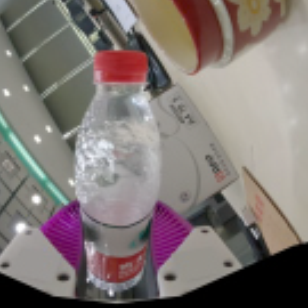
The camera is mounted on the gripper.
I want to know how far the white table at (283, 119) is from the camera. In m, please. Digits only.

0.188

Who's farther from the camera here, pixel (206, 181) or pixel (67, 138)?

pixel (67, 138)

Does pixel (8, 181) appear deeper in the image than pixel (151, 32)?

yes

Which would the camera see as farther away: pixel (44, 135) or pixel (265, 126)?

pixel (44, 135)

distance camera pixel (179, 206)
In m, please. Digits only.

0.513

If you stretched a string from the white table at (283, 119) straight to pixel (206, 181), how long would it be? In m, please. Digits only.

0.340

